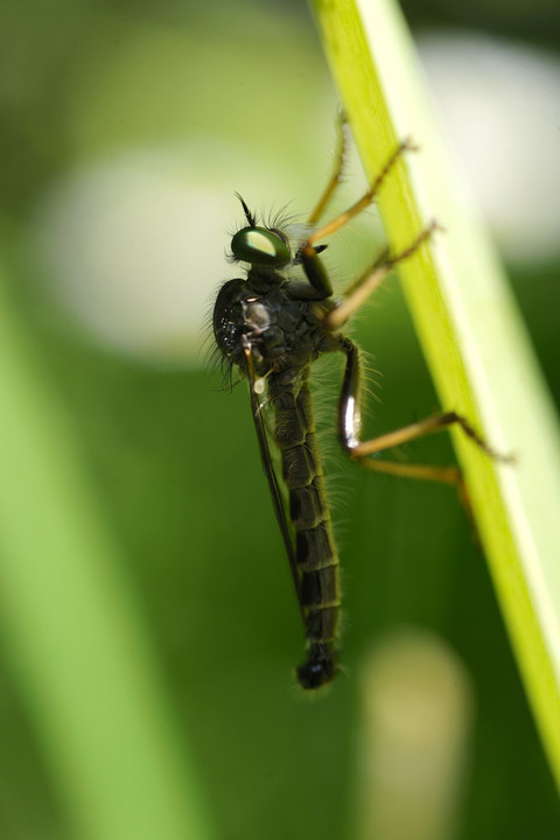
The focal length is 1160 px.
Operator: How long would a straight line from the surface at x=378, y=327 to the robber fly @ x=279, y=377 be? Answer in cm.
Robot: 0.4 cm
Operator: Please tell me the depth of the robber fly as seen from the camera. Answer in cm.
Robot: 4.1 cm
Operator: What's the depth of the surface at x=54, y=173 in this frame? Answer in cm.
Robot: 4.4 cm
